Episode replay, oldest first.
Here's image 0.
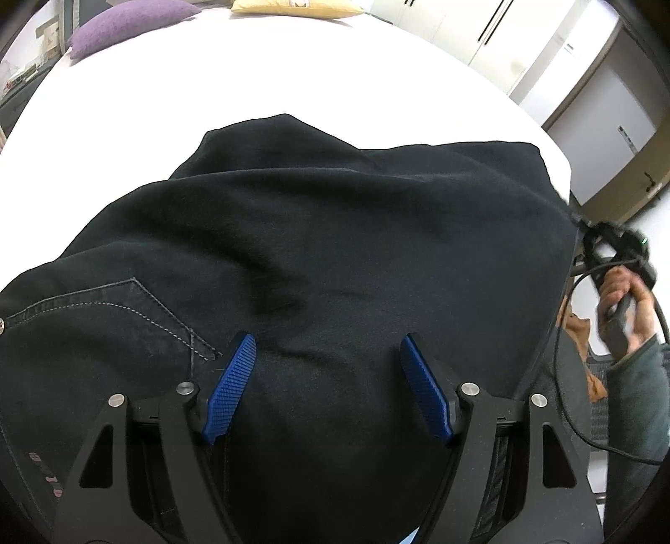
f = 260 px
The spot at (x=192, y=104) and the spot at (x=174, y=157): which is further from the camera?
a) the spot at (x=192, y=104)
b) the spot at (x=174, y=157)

a

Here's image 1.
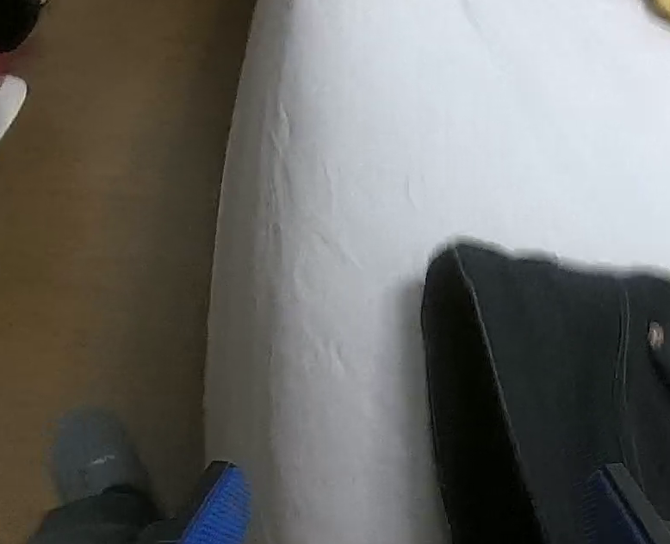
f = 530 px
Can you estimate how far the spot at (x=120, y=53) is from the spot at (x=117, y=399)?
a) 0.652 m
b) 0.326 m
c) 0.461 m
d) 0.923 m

d

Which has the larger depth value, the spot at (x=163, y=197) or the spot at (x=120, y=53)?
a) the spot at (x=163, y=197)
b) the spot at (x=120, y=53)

b

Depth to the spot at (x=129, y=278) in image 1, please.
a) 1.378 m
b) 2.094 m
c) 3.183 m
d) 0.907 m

d

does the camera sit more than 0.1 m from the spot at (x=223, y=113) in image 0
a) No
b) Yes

b

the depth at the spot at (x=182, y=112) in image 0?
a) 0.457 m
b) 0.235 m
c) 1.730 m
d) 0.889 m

b

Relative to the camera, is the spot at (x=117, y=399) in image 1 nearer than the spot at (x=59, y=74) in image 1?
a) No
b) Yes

b

